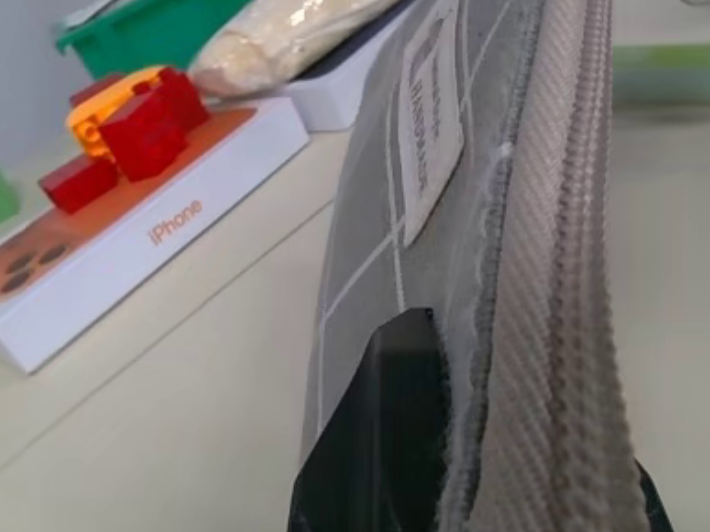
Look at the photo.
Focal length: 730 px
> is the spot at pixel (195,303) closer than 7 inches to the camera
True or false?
False.
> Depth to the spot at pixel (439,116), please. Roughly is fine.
Approx. 5 inches.
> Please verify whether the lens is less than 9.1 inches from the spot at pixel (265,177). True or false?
False.
